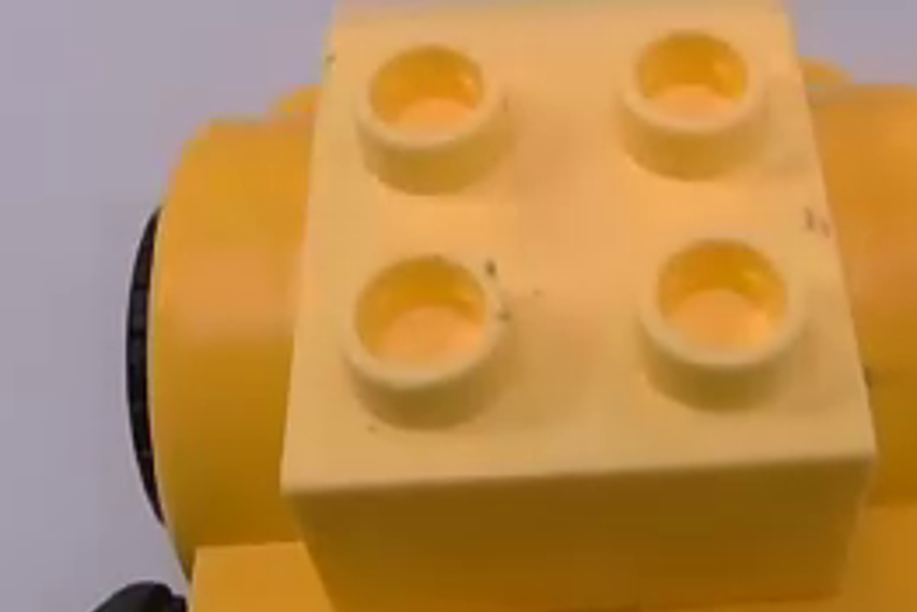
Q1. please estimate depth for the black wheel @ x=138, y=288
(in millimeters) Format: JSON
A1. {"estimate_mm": 96}

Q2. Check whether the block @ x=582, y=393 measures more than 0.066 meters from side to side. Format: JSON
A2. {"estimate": false}

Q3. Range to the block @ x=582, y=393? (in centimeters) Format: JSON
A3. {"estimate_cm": 7}

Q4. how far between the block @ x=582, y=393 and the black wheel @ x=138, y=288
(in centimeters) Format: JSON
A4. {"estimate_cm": 4}

